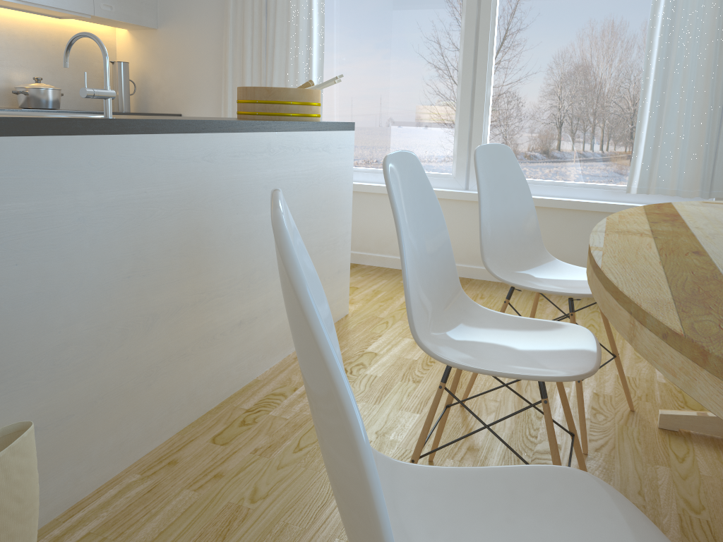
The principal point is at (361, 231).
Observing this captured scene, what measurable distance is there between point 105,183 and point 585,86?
291 centimetres

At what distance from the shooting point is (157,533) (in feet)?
4.80

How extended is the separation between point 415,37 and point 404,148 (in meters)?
0.70

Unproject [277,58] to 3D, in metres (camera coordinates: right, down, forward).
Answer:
(-0.55, -1.13, 4.09)

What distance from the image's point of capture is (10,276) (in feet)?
4.35

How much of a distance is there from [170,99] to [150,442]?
3.29 metres

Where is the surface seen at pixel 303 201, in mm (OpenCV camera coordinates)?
(-236, -123, 2562)

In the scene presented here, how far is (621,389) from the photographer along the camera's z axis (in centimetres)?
235

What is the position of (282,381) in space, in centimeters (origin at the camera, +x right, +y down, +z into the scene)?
(-29, 56, 232)

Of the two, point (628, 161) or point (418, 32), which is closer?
point (628, 161)

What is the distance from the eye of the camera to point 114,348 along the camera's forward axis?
5.36ft

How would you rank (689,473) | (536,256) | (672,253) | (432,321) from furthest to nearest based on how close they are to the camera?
(536,256), (689,473), (432,321), (672,253)

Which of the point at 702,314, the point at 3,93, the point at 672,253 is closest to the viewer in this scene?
the point at 702,314

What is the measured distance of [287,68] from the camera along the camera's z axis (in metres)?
4.07

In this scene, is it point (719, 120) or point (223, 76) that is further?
point (223, 76)

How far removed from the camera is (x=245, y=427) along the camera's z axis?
197 centimetres

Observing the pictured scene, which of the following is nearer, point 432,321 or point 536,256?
point 432,321

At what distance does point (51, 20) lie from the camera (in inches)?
163

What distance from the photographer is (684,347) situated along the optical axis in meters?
0.76

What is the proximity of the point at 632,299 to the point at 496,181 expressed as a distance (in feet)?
4.33

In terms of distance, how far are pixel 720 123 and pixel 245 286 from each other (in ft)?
8.55

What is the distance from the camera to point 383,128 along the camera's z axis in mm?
4102

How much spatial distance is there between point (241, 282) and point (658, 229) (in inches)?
52.3
